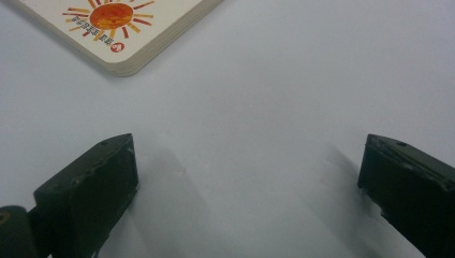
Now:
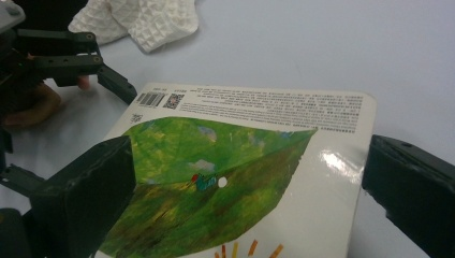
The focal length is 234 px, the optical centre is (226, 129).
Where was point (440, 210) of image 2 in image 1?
on the gripper
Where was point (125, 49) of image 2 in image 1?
out of view
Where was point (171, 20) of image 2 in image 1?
out of view
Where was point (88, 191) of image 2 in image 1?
on the gripper
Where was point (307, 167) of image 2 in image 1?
out of view
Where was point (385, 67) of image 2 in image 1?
out of view
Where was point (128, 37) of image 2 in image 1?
out of view
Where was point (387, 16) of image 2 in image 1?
out of view
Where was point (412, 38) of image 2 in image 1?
out of view
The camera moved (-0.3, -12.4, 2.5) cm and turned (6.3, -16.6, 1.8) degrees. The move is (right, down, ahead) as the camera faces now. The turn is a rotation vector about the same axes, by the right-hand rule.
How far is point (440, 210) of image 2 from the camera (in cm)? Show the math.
Same point in image 1: it moves with the camera, so can't triangulate
Depth by eye ≈ 5.8 cm
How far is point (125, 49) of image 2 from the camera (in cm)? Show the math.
Same point in image 1: out of view, so can't triangulate
Depth by eye ≈ 29.7 cm
